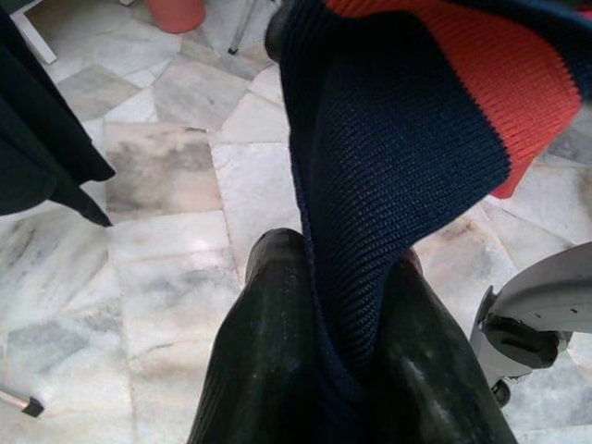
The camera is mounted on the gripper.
From where the picture was taken, pixel column 51, row 232 is about 96.3 cm away.
The range from the camera to pixel column 519, row 74 is 5.6 cm.
Pixel column 537, row 116 appears at a camera distance of 5.6 cm.
